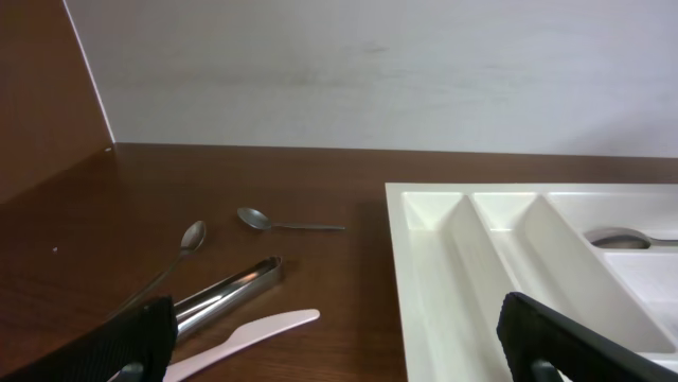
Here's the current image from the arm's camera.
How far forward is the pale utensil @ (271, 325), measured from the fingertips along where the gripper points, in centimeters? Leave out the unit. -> 14.4
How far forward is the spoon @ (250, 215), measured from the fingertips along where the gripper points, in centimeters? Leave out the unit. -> 29.5
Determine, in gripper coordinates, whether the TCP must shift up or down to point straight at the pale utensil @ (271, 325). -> down
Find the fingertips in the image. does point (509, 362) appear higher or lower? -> lower
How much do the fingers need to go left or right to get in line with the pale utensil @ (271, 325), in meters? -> 0.058 to the left
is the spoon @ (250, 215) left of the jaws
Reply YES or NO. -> YES
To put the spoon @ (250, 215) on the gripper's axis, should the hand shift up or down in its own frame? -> down
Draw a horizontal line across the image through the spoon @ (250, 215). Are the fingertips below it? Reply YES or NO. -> YES
